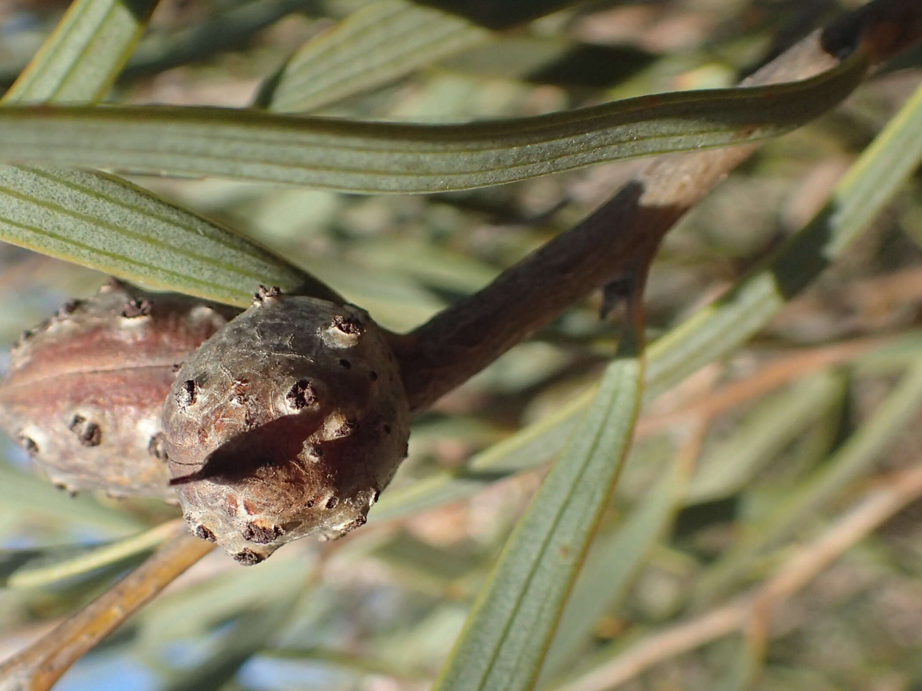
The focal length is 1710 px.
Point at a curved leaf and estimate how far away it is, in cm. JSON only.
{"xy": [307, 134], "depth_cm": 8.7}
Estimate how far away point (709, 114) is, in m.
0.100
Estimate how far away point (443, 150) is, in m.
0.091
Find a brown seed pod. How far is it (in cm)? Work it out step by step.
Position in the image: (98, 387)
Opposite edges: (32, 454), (189, 299)
Size in the image = sqrt((189 - 32)**2 + (454 - 299)**2) = 221 px
True size ~ 1.4 cm
Depth = focal length * true size / size in the image = 1710 * 1.4 / 221 = 10.8 cm
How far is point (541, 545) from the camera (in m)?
0.111
